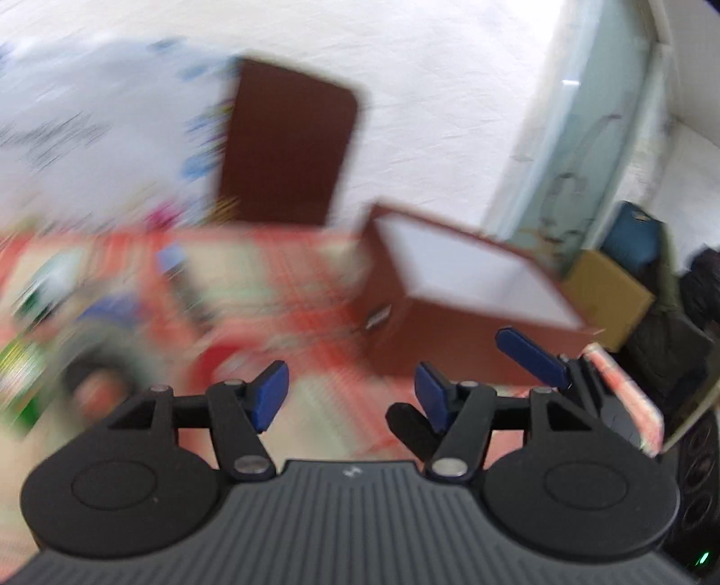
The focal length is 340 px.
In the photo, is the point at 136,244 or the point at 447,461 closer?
the point at 447,461

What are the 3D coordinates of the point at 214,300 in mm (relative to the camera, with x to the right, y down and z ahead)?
(-132, 11, 309)

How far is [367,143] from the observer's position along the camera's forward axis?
1.667 feet

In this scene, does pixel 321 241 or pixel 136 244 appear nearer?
pixel 136 244

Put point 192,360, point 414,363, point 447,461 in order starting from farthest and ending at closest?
point 414,363
point 192,360
point 447,461

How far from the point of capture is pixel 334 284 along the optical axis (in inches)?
15.73

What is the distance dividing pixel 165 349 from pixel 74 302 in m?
0.089

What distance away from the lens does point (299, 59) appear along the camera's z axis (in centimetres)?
36.9

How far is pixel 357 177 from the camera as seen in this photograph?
0.541 meters

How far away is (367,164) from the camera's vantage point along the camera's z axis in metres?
0.535

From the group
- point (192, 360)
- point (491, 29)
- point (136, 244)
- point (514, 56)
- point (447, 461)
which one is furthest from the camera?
point (514, 56)

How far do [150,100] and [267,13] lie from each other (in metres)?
0.182

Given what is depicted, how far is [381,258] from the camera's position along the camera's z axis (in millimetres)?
298

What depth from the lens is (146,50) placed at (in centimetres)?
25.2

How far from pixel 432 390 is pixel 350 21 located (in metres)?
0.484

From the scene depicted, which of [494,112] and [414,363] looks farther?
[494,112]

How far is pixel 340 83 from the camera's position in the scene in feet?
1.338

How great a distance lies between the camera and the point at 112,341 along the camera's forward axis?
202 millimetres

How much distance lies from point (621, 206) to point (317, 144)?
152.1cm

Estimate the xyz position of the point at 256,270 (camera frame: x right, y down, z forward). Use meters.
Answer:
(-0.105, -0.022, 0.370)

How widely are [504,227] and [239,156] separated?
2.205ft

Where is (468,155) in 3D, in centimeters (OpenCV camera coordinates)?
(24.9, -28.2, 63.3)

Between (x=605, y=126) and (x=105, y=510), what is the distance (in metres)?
1.351
